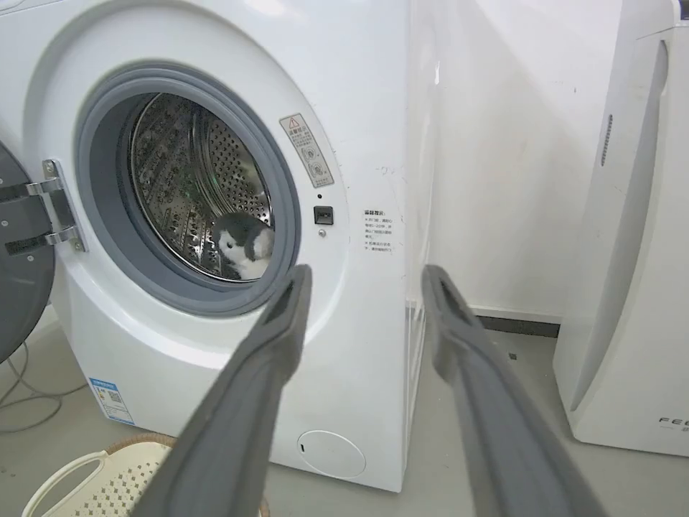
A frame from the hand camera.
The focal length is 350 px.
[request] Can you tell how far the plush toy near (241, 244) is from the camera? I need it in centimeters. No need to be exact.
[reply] 65 centimeters
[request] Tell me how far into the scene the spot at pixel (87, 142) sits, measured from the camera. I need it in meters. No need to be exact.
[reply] 0.47 meters
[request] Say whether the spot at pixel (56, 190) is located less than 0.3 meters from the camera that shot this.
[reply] No
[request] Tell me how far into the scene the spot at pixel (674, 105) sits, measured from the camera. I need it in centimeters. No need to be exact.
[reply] 37 centimeters
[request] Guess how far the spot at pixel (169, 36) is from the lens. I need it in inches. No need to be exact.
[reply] 15 inches
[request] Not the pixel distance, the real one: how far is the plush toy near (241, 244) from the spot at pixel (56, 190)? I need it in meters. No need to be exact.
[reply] 0.28 meters
